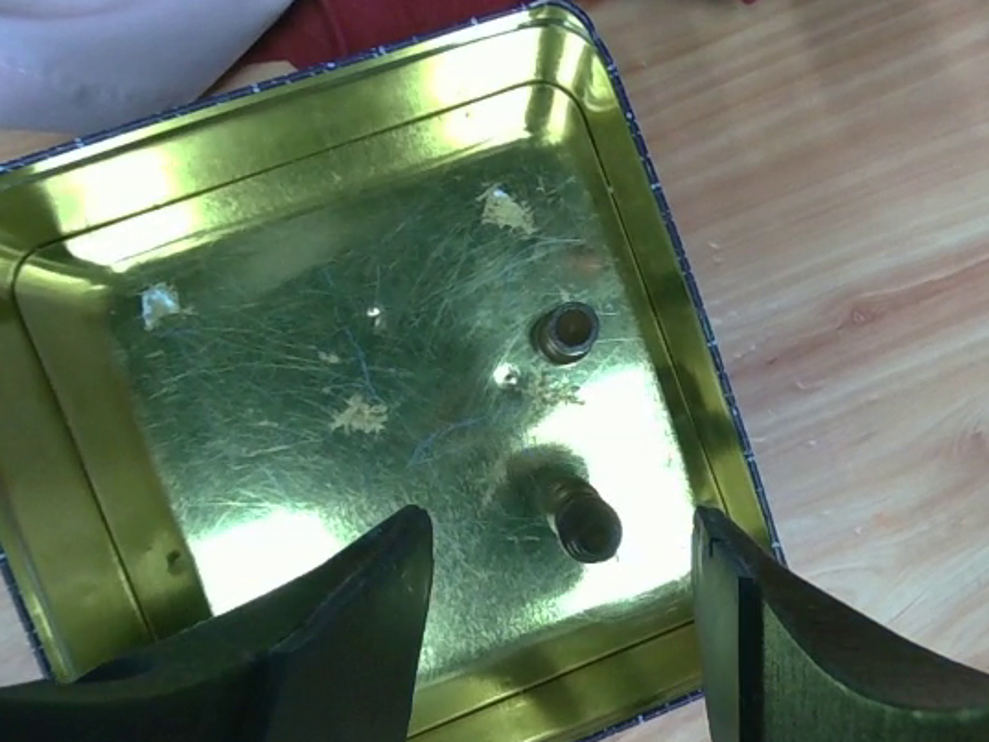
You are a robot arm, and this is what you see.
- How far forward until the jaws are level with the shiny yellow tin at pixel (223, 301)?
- ~9.0 cm
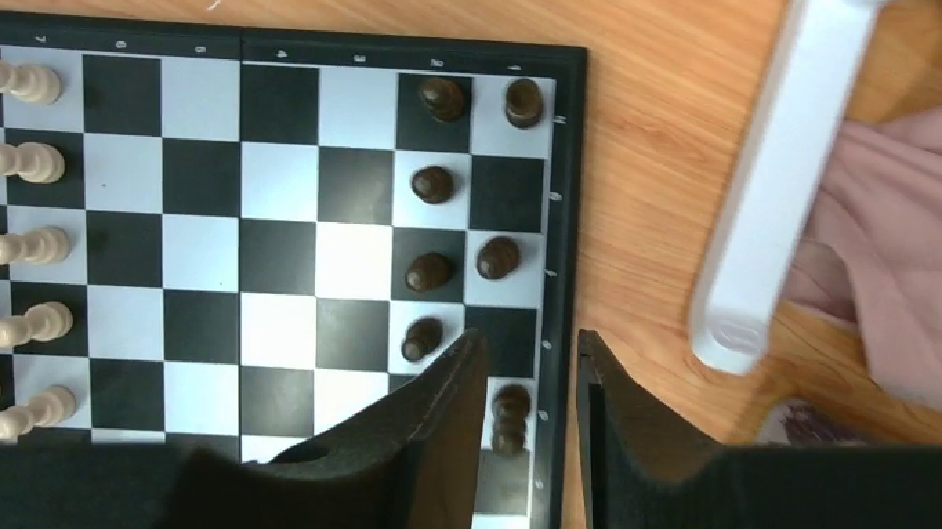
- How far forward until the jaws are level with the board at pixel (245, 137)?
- ~11.5 cm
